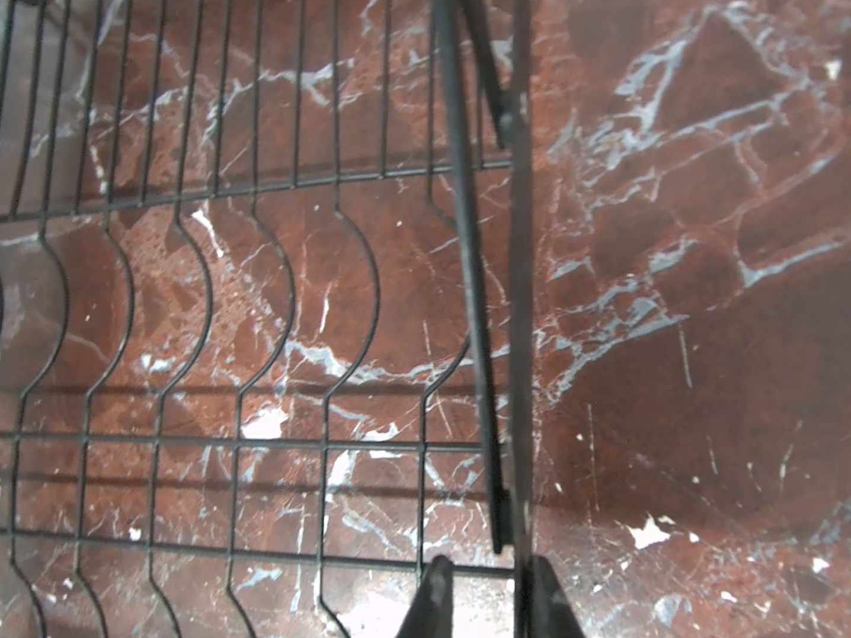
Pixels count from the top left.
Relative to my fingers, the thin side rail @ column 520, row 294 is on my right.
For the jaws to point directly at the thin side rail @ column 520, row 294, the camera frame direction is up.
